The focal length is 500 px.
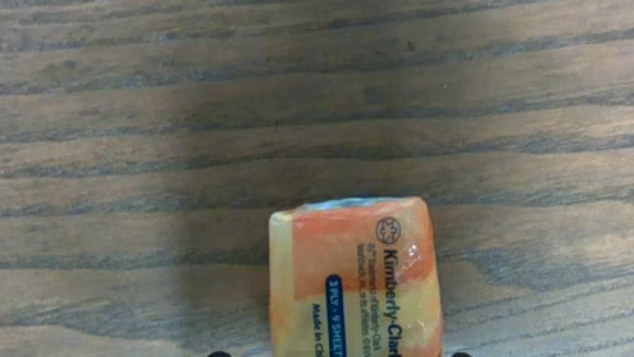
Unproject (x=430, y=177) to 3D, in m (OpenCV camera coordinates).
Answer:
(0.029, 0.000, 0.127)

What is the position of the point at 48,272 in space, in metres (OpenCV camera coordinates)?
(-0.070, 0.025, 0.130)

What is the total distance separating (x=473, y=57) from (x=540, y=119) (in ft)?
0.078

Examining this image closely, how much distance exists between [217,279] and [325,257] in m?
0.062

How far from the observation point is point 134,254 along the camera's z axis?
0.130 m

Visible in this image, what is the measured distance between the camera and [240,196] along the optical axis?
0.424 ft

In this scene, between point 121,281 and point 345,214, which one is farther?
point 121,281

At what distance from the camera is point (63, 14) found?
13.3 cm

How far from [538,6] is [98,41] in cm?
11.5

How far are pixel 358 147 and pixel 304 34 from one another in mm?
32

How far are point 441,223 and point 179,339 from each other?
75mm

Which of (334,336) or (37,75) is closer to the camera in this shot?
(334,336)

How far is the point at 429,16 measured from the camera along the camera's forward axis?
0.424 ft

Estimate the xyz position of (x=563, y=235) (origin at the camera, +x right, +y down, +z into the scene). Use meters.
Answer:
(0.064, 0.015, 0.125)

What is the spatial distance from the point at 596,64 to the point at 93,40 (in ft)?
0.429

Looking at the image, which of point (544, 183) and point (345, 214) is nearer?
point (345, 214)

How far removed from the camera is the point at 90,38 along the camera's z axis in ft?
0.435

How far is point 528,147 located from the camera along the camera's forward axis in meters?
0.127

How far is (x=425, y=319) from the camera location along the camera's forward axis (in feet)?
0.247

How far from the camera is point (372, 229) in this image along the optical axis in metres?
0.075

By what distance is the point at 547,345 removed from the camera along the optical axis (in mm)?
124
